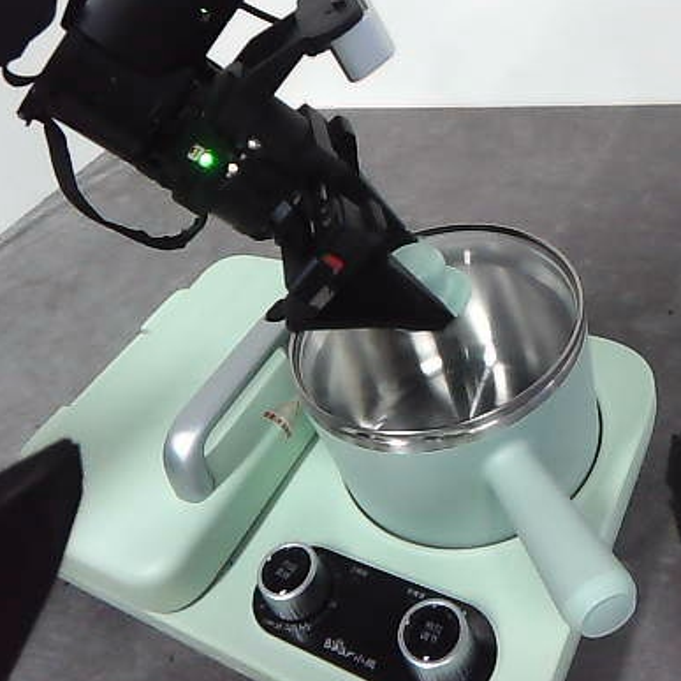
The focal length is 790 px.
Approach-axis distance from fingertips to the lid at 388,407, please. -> 264 millimetres.
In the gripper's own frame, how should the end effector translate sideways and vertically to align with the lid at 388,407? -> 8 millimetres to the right, 149 millimetres down.
